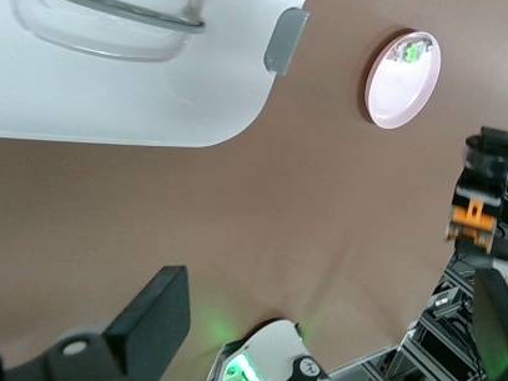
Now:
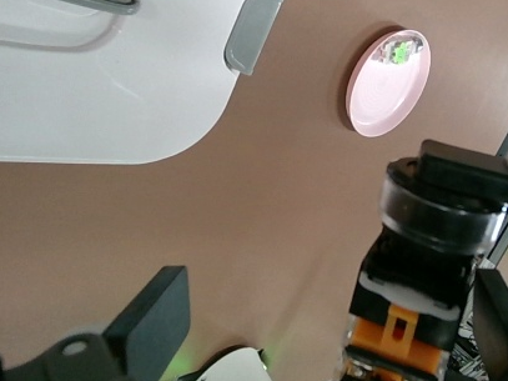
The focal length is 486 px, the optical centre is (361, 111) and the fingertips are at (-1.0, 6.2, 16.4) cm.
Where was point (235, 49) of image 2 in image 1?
[272, 55]
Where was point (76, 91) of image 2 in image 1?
[157, 91]
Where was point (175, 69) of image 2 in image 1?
[227, 73]
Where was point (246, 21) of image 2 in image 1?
[280, 33]
